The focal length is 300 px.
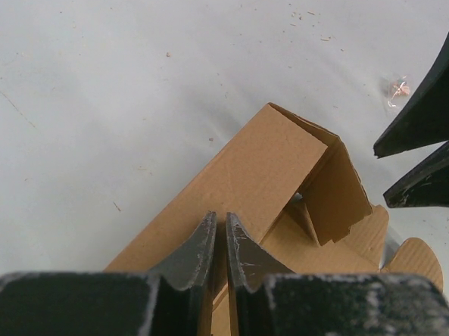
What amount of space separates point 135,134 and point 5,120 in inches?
4.60

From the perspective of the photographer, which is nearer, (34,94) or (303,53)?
(34,94)

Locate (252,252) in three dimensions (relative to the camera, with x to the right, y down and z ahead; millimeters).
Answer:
(9, 27, 92)

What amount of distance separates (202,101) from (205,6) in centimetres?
15.6

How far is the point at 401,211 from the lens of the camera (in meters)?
0.27

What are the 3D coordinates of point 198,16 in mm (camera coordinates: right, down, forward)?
(-32, -182, 366)

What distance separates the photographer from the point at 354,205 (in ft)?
0.63

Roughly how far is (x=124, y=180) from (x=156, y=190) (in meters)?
0.03

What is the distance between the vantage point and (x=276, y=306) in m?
0.03

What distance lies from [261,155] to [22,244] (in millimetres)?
187

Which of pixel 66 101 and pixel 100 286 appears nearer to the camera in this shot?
pixel 100 286

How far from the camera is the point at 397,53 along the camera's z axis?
0.38m

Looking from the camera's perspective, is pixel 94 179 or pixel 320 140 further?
pixel 94 179

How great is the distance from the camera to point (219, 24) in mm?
364

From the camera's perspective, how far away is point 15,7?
0.34m

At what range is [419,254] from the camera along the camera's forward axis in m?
0.24

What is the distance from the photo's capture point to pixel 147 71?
31.2cm
